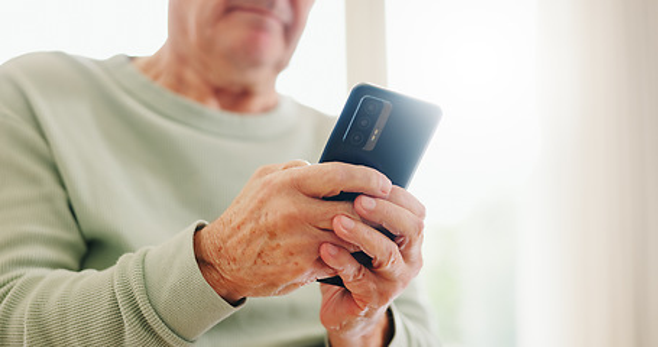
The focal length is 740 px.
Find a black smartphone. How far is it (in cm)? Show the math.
Pixel: (381, 139)
Edges: (330, 284), (398, 93)
Apparent span = sqrt((398 - 330)^2 + (284 - 93)^2) = 203 px
Real span ≈ 15.2 cm
Distance from the camera = focal length * real span / apparent span = 740 * 15.2 / 203 = 55.4 cm
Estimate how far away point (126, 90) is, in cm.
75.3
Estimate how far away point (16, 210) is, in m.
0.60
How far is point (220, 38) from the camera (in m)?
0.73
